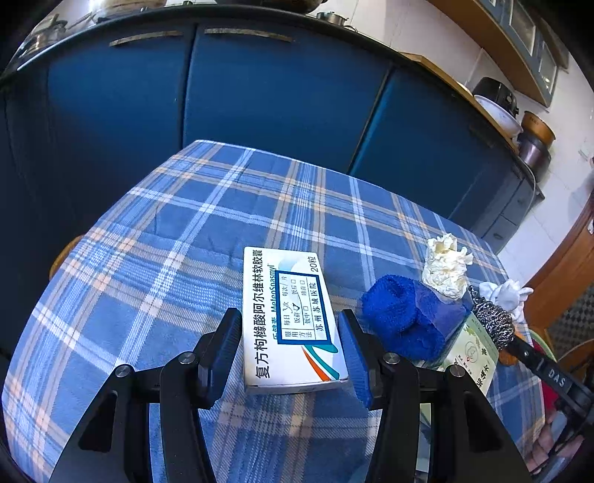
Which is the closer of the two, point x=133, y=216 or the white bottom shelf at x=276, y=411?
There isn't a white bottom shelf in this view.
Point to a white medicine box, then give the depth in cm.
x=286, y=316, 12.0 cm
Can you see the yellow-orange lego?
nope
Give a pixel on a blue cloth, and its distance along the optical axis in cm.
x=401, y=316, 13.4 cm
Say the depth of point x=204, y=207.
19.7 cm
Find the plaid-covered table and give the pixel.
x=156, y=238
